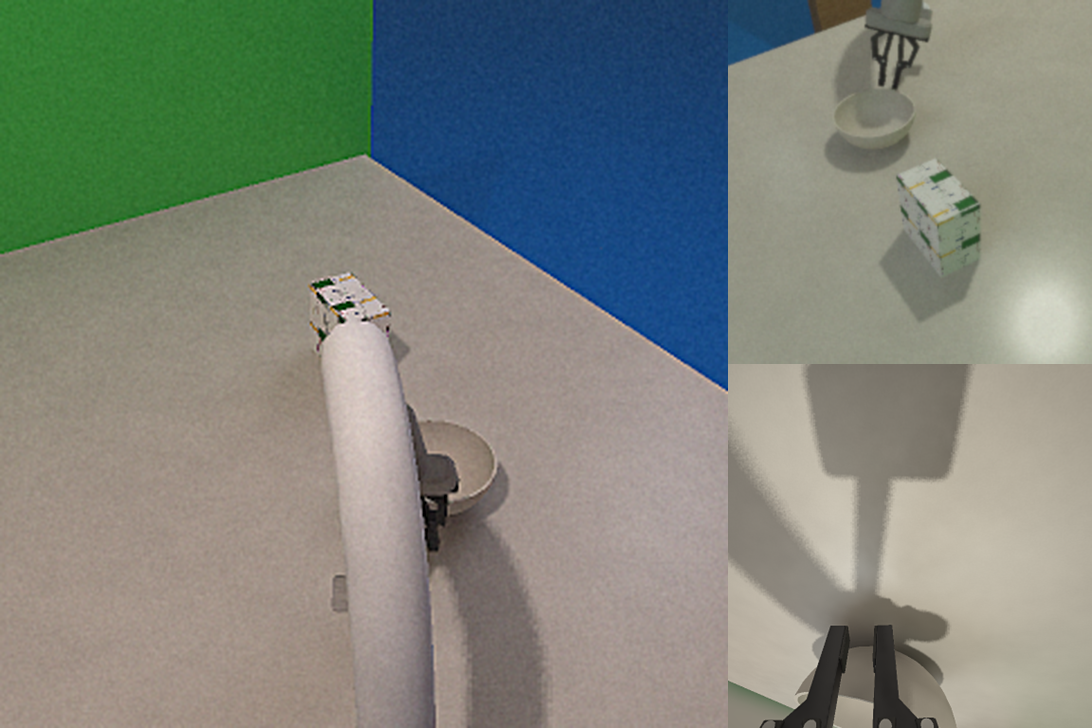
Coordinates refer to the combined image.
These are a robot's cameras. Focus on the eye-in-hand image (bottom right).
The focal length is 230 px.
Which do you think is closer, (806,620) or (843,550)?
(843,550)

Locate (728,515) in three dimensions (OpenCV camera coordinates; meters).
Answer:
(-0.104, -0.018, 0.118)

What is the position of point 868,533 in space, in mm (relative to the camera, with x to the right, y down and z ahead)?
(-22, -7, 113)

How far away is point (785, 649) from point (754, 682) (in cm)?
23.2

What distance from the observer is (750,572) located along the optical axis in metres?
0.15

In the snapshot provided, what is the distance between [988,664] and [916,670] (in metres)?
0.06

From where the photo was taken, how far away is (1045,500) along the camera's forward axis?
9.1 centimetres

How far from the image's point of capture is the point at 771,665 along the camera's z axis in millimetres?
292

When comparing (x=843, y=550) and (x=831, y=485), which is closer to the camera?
(x=831, y=485)

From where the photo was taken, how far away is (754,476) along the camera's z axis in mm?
99

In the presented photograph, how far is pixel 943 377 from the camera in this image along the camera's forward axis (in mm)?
69

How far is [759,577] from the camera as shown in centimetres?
15.5

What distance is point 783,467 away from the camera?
9.5 cm

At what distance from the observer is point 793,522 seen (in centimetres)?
11.5

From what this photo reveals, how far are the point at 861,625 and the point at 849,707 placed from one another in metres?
0.12

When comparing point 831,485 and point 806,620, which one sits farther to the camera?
point 806,620

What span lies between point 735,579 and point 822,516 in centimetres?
11.3
